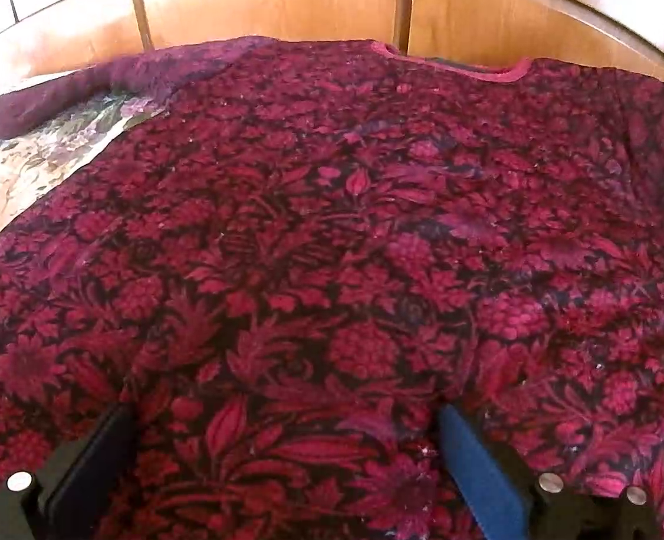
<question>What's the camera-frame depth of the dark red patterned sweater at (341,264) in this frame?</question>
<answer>Close to 5.6 inches.</answer>
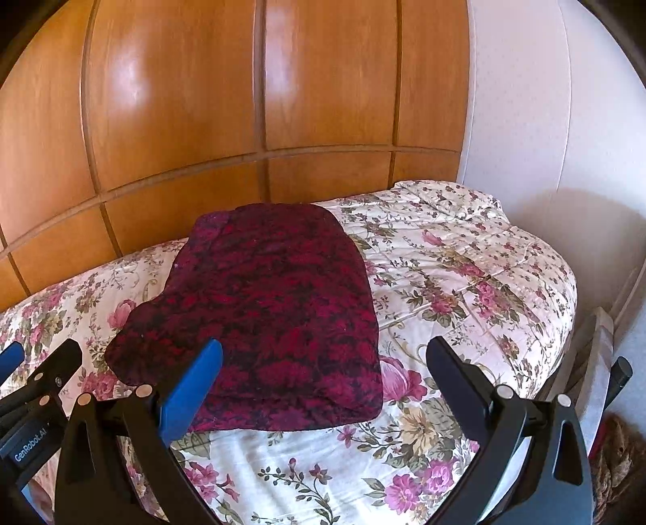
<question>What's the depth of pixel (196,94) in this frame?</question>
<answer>Close to 13.9 inches.</answer>
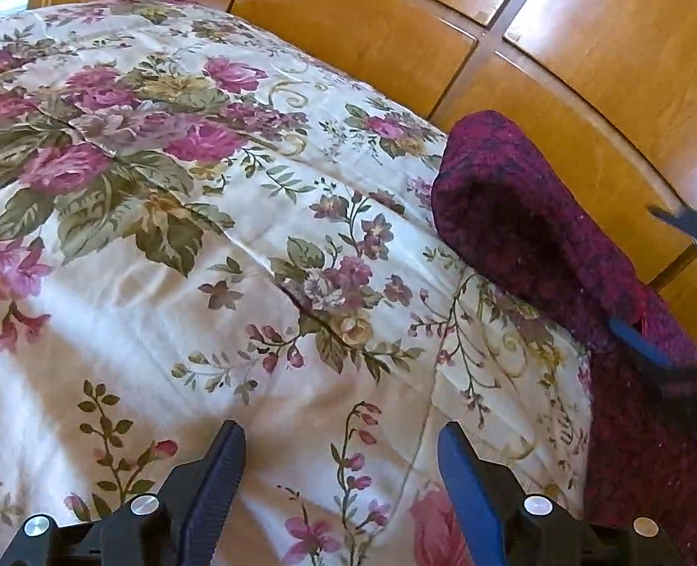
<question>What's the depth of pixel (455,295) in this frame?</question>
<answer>Close to 8.7 inches.</answer>
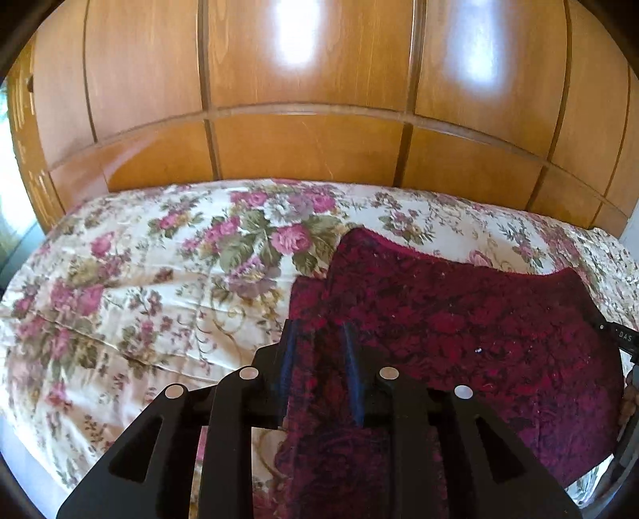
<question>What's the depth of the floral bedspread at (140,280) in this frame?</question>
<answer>Close to 10.3 inches.</answer>
